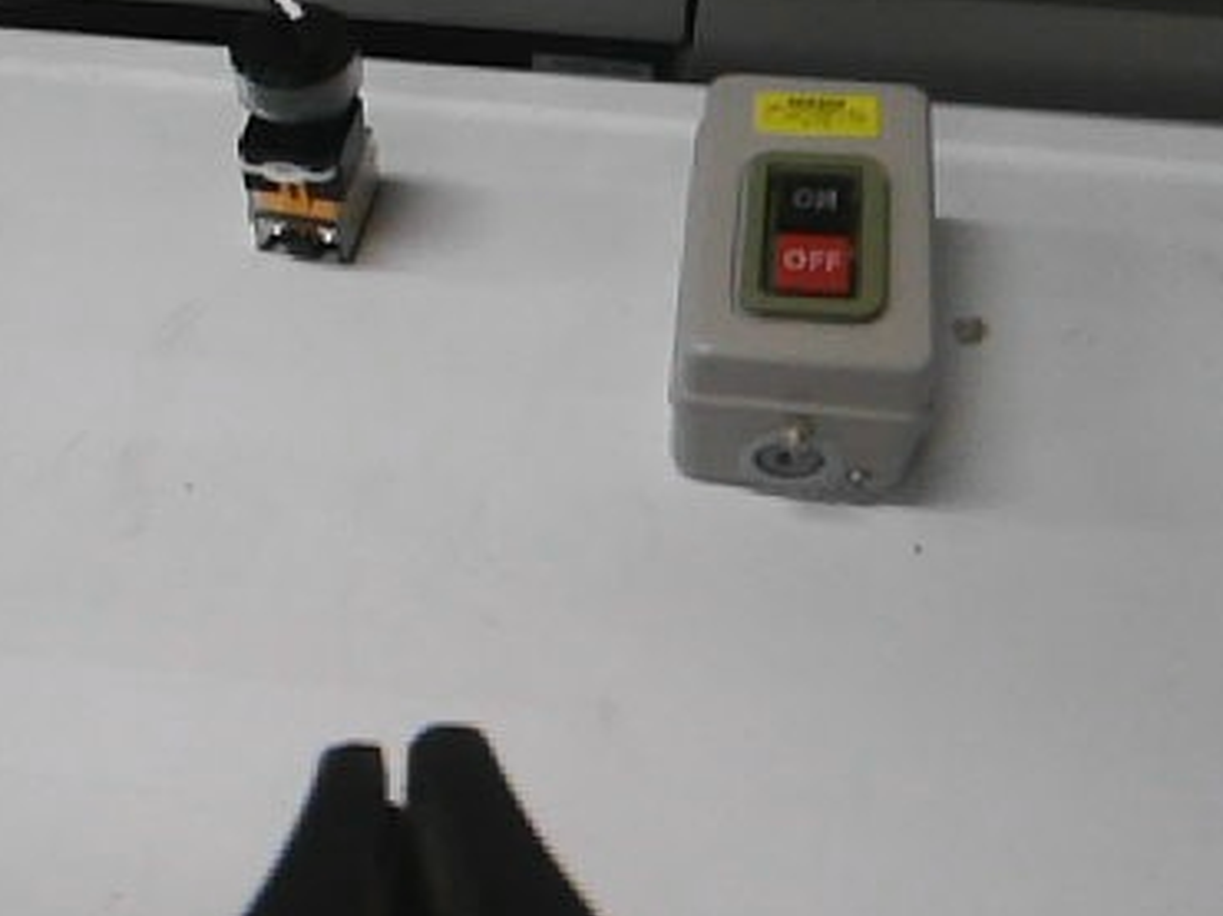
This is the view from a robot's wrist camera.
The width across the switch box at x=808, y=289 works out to 6 cm.
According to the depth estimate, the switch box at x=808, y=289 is 38 cm from the camera.
